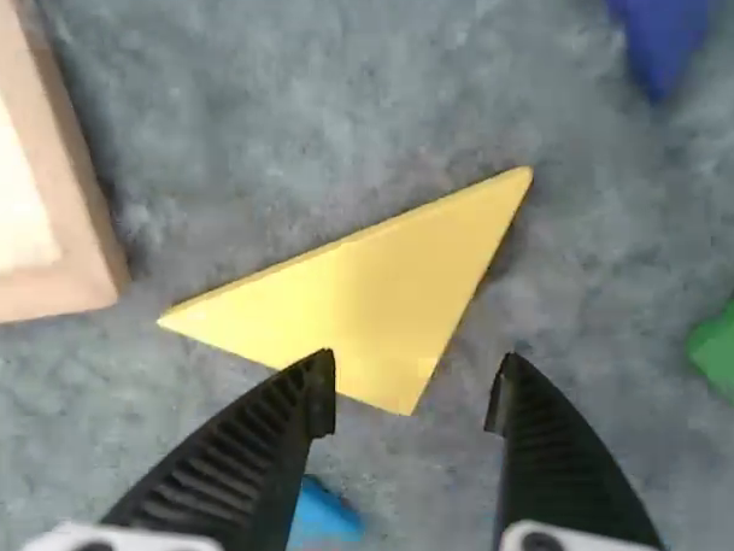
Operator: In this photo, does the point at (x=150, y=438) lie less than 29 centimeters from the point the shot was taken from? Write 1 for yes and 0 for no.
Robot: 1
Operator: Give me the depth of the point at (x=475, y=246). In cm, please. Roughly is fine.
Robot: 13 centimeters, roughly.
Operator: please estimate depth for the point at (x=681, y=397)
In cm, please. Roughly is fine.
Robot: The depth is 15 centimeters.
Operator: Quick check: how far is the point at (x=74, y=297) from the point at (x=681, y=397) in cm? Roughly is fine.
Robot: Approximately 16 centimeters.
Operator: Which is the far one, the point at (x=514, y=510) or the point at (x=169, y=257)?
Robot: It would be the point at (x=169, y=257).
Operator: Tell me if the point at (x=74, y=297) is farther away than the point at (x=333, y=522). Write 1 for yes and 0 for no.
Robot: 0
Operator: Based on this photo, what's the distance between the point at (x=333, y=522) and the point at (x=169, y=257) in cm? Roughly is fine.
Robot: I'd say 9 centimeters.
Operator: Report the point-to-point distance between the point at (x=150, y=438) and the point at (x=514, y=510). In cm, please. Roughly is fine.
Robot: Best guess: 11 centimeters.
